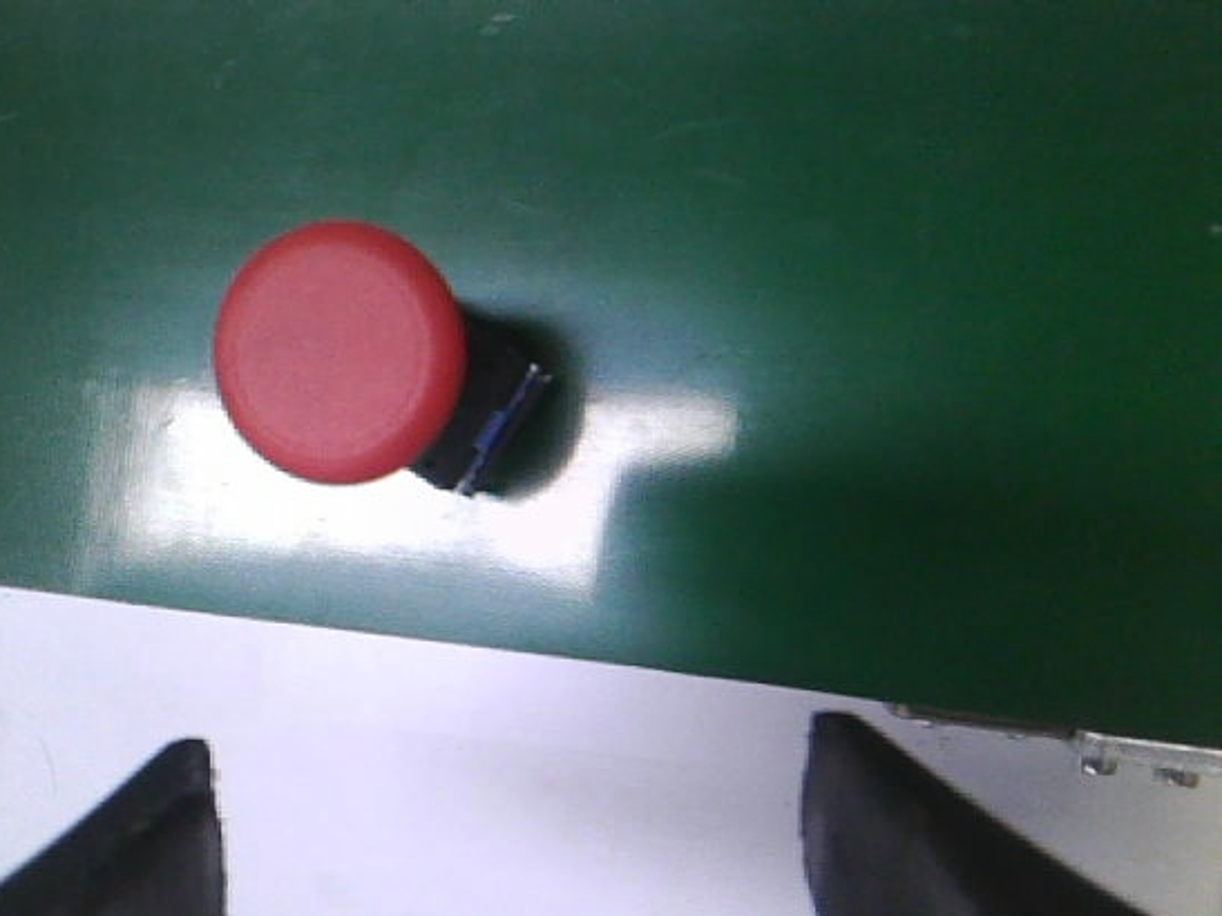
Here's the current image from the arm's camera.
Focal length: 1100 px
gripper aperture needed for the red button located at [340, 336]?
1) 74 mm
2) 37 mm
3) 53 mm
2
